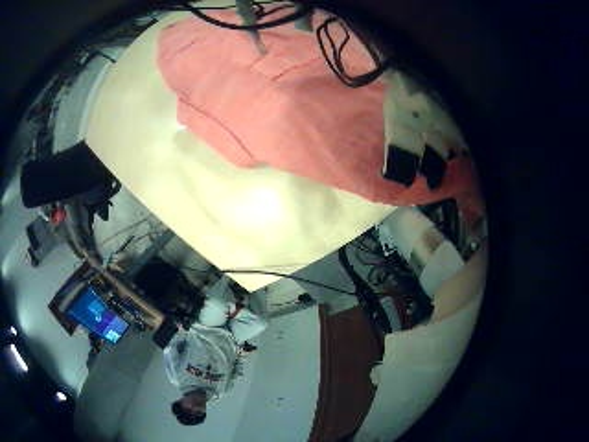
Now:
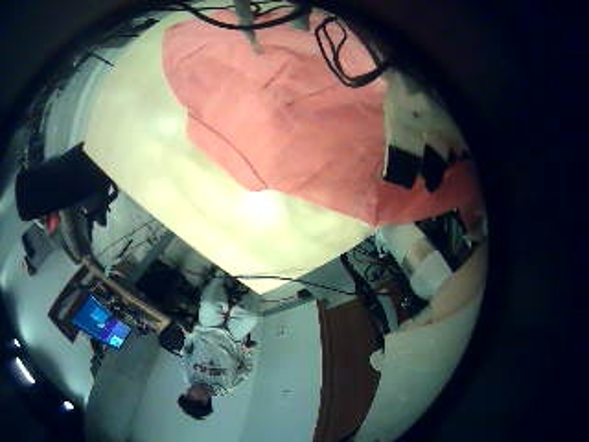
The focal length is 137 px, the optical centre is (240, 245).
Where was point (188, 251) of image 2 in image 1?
[189, 250]
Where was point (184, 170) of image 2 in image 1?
[172, 154]
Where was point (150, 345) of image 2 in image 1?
[146, 342]
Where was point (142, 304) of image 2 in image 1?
[139, 301]
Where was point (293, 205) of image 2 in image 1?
[283, 187]
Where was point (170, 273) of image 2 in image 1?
[171, 272]
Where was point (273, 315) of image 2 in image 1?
[274, 319]
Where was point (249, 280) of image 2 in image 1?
[239, 275]
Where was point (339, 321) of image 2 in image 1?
[340, 328]
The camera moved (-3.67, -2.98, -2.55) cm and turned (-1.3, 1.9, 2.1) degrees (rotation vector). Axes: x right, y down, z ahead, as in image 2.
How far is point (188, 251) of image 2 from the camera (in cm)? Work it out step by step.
In image 1: (189, 250)
Lens distortion: small
Corrected for the turn = (189, 250) rotated by (1.3, -1.9, -2.1) degrees = (184, 249)
Disparity in x = 184 - 188 = -4 px, too small to triangulate
Depth by eye ≈ 148.6 cm
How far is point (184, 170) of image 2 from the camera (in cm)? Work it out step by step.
In image 1: (172, 154)
Lens distortion: too large to triangulate
Depth by eye ≈ 23.1 cm
